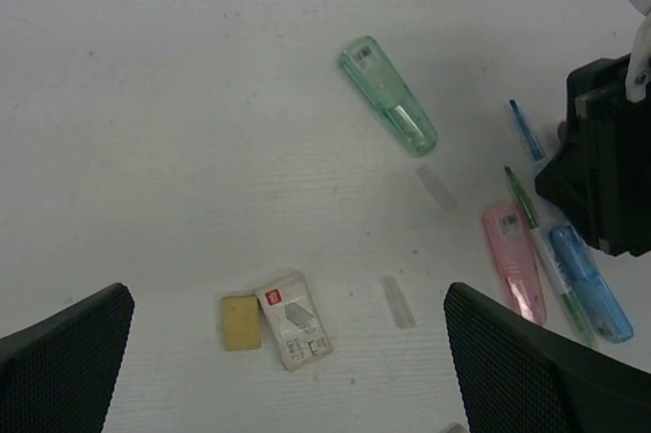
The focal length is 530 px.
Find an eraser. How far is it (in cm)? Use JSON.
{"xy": [241, 328], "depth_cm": 31.7}
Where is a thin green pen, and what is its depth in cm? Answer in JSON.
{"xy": [558, 281], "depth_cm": 35.2}
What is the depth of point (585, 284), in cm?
34.3
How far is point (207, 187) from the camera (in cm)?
33.0
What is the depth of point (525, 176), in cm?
35.5
